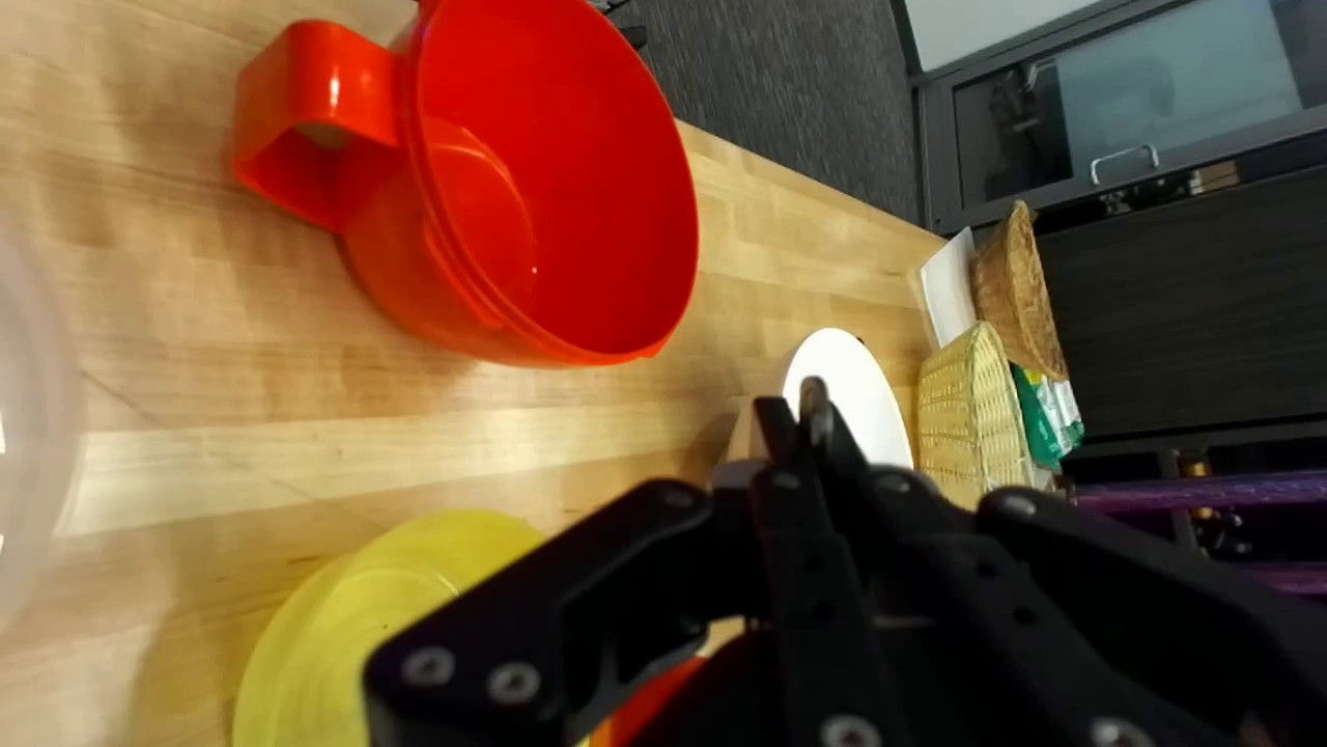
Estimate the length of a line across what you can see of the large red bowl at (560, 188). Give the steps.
Physical span: about 16.7 cm
Edge pixels: (242, 184), (693, 184)
Apparent span = 693 - 242 = 451 px
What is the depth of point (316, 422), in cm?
25.5
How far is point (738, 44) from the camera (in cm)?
271.9
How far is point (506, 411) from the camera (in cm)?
32.2
